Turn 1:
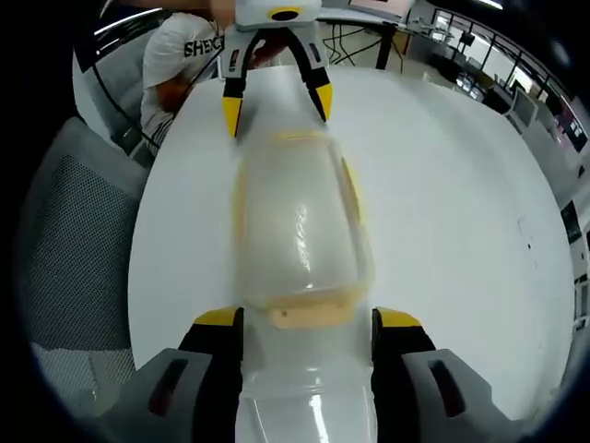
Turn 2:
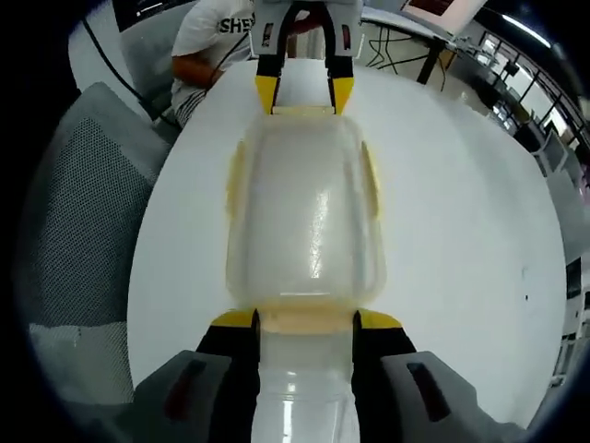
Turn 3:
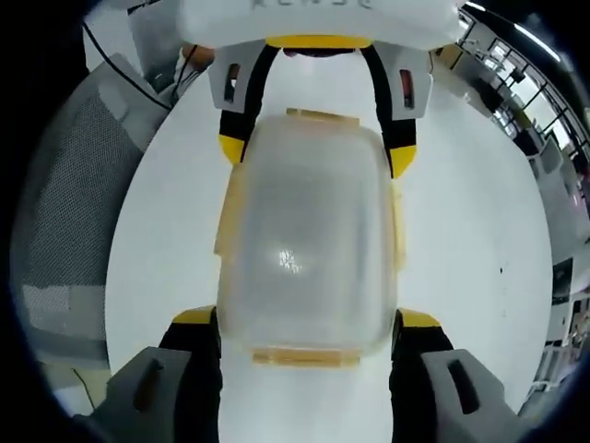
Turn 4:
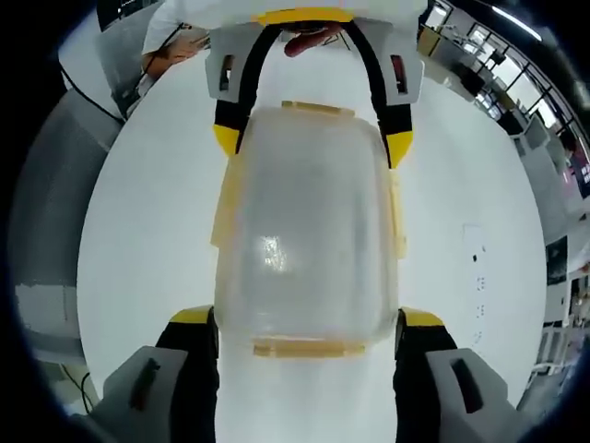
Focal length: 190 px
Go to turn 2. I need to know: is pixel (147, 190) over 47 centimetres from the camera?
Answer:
no
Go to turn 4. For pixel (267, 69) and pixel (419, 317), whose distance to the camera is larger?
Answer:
Looks like pixel (267, 69).
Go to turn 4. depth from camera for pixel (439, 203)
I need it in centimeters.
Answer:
21.7 centimetres, roughly.
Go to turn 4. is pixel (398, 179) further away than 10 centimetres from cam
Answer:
yes
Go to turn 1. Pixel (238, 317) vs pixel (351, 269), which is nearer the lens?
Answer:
Closer: pixel (238, 317)
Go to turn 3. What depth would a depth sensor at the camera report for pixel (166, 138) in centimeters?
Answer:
About 21.4 centimetres from the camera.
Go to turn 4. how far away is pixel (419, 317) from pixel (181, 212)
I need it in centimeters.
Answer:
They're about 22.3 centimetres apart.
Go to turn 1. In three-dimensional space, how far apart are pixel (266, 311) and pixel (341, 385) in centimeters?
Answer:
Just about 9.1 centimetres.
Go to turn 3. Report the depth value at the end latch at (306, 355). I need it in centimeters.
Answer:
Roughly 10.0 centimetres from the viewpoint.
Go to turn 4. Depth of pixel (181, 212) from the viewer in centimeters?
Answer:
17.9 centimetres, roughly.
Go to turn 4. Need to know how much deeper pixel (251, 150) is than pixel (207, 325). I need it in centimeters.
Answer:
Looks like 5.6 centimetres.
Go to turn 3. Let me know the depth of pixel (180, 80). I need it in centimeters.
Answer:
Estimated at 43.0 centimetres.
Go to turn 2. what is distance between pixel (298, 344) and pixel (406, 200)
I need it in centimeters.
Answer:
I get 18.3 centimetres.
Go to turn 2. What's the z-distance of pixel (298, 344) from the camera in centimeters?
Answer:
Looks like 14.3 centimetres.
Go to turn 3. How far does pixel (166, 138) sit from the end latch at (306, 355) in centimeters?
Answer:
About 30.8 centimetres, straight-line.
